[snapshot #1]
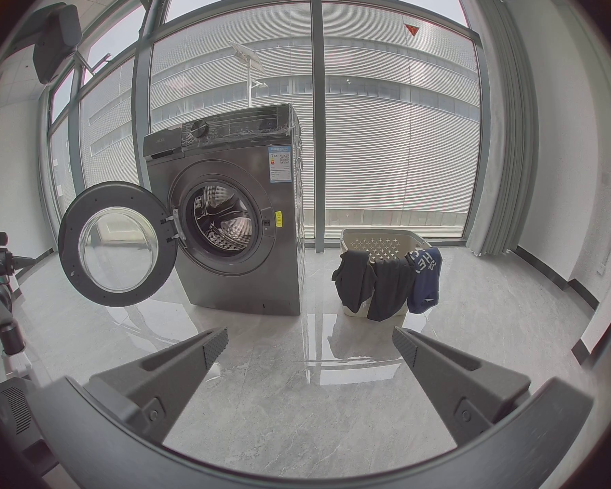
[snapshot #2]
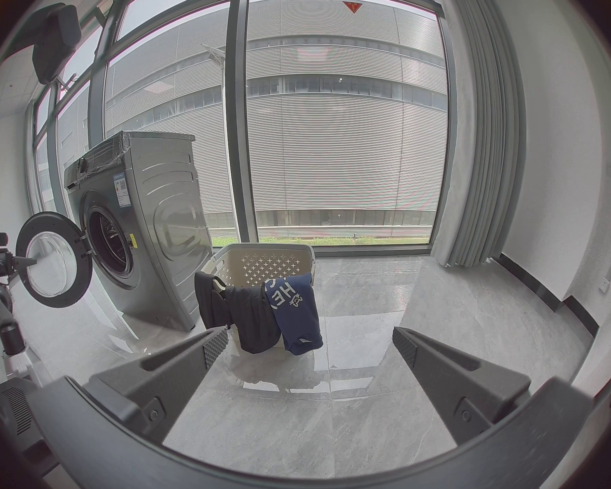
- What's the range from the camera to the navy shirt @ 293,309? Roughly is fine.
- 48 centimeters
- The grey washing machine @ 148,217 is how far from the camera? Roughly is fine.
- 48 centimeters
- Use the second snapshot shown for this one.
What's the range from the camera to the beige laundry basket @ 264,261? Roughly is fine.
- 75 centimeters
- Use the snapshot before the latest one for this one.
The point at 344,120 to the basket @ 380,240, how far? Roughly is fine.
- 88 centimeters
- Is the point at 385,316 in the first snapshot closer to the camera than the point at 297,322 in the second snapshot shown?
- Nope
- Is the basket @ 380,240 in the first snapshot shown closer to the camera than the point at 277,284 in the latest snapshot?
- Nope
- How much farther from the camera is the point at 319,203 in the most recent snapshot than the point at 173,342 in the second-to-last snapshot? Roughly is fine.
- 59 centimeters
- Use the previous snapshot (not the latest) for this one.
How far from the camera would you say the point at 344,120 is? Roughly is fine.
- 106 centimeters
